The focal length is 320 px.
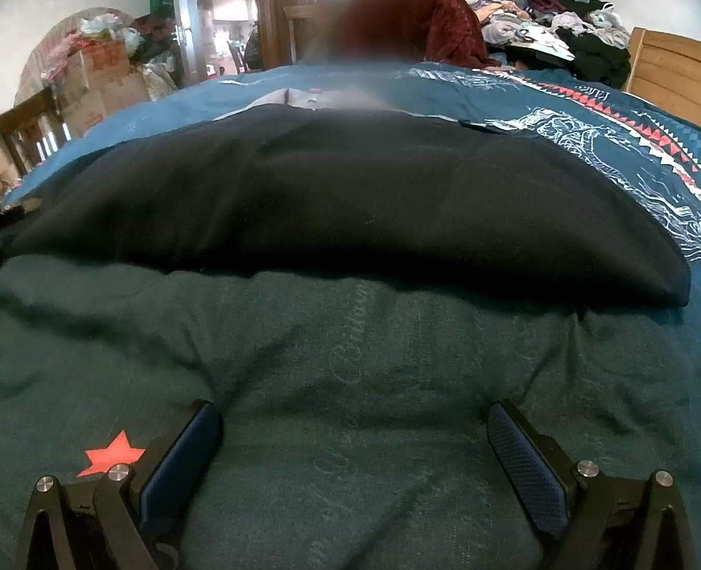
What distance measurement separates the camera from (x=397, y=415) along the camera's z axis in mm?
92

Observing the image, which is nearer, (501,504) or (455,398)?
(501,504)

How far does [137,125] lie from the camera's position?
43.6 centimetres

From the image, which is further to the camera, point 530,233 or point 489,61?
point 489,61

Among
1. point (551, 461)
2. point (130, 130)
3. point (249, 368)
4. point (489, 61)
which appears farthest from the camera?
point (489, 61)

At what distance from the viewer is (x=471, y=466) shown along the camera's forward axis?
0.264 feet

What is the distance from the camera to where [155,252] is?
14.2 cm

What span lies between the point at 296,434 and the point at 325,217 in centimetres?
8.3

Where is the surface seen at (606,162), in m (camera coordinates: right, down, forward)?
(0.270, -0.139, 0.238)

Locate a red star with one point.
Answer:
(112, 457)

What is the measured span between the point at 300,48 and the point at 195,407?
1.89 m

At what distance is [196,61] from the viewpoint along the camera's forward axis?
1654mm

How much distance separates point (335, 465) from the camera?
0.272ft

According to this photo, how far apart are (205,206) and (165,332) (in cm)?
6.2

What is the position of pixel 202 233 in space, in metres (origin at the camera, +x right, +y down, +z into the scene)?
(-0.068, -0.025, 0.136)

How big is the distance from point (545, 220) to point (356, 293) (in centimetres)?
8.5

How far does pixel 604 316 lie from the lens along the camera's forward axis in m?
0.11

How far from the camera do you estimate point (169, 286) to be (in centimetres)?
12.9
